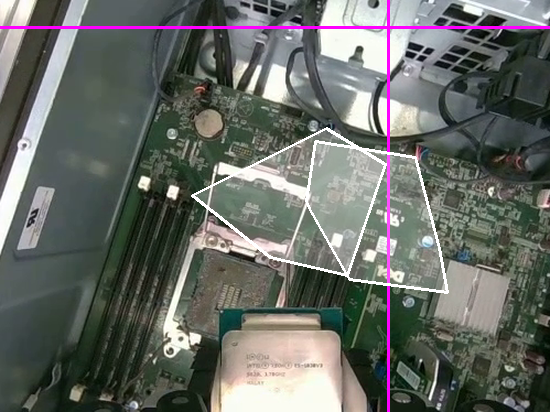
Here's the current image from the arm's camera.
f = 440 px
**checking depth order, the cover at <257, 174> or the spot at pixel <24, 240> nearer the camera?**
the spot at pixel <24, 240>

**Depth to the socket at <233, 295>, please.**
around 304 mm

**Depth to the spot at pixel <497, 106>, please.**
around 260 mm

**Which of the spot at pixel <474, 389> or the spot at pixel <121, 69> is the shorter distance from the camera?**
the spot at pixel <121, 69>

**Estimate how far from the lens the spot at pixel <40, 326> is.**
around 241 mm

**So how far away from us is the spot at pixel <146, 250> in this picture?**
around 304 mm

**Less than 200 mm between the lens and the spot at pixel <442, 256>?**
no

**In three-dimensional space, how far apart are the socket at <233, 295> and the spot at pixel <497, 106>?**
around 205 mm

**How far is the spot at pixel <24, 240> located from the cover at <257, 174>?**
around 159 mm

